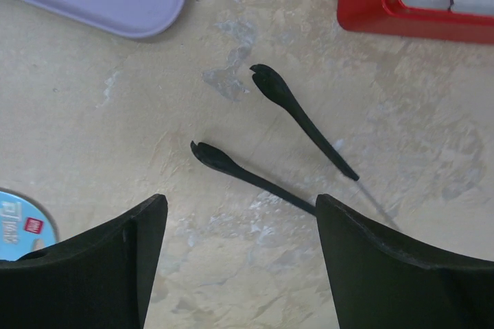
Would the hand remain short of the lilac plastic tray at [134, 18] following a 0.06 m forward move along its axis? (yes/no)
yes
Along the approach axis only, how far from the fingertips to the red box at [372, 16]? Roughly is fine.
approximately 12 cm
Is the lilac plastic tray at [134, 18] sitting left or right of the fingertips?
left
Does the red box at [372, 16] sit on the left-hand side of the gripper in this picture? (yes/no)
no
